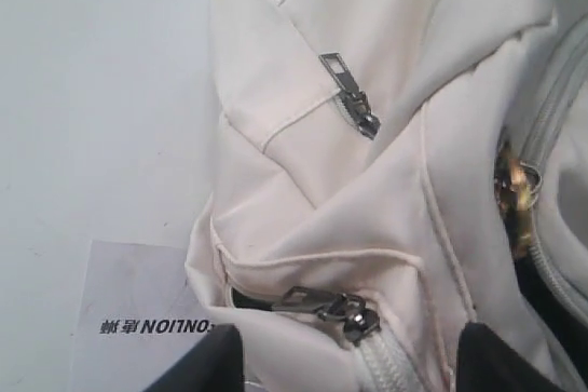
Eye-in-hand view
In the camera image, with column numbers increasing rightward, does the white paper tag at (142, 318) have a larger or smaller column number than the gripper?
smaller
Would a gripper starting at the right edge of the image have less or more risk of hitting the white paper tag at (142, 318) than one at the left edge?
less
